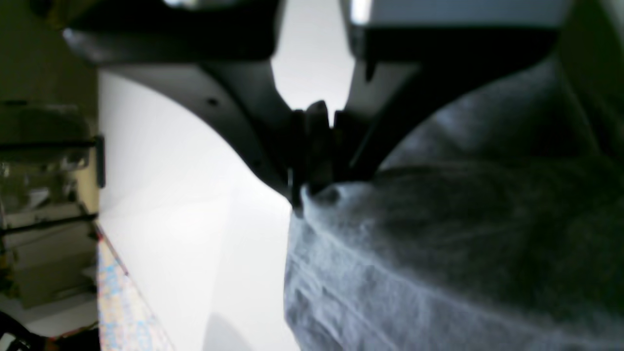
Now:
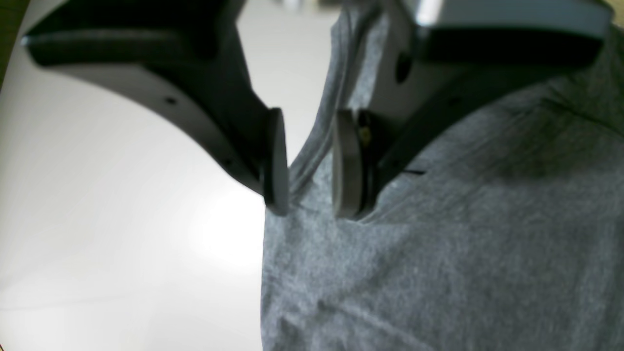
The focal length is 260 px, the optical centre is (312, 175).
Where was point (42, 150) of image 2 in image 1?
[142, 88]
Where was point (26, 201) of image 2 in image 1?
[137, 129]
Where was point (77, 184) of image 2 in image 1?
[170, 115]
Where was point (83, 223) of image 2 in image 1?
[178, 145]
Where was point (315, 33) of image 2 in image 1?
out of view
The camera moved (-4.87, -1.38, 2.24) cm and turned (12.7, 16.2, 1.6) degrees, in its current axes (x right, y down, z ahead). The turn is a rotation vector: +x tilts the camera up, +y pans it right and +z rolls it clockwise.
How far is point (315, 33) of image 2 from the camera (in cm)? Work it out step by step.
Same point in image 1: out of view, so can't triangulate
Estimated depth ≈ 24.4 cm
